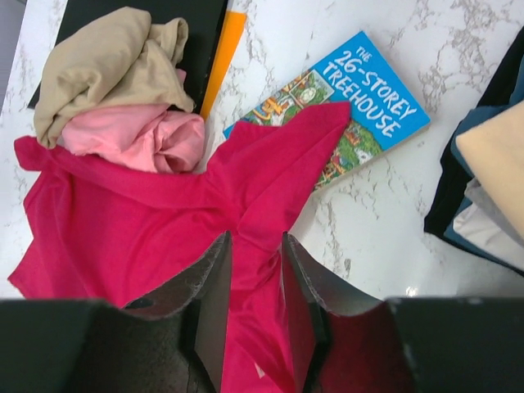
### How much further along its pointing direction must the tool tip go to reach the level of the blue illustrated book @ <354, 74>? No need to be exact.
0.25 meters.

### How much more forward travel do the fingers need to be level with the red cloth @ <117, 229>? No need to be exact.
0.20 meters.

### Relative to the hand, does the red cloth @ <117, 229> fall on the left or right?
Left.

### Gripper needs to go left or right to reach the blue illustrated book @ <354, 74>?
Right.

